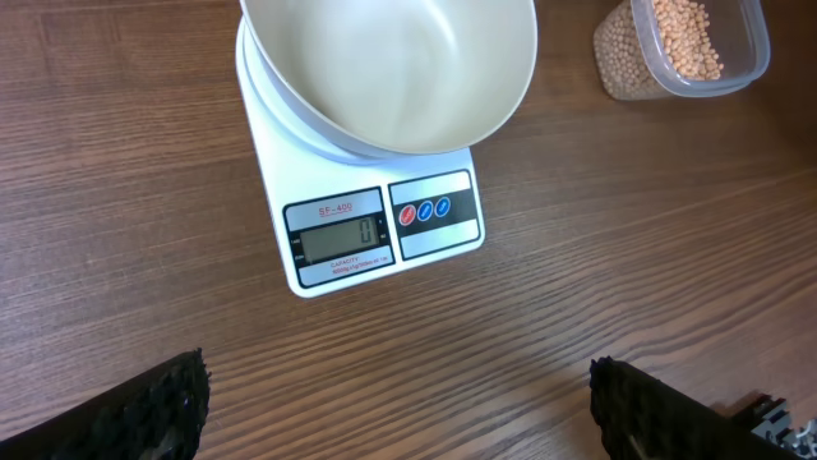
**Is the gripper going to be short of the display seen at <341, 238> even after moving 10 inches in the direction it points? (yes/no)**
no

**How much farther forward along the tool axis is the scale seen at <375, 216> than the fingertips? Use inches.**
7.5

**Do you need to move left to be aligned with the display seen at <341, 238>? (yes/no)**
yes

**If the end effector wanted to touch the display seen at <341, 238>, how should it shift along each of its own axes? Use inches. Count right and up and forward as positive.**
[-1.8, -2.1, 6.9]

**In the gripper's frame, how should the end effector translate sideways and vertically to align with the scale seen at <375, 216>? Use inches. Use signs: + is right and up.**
[-0.9, -1.8]

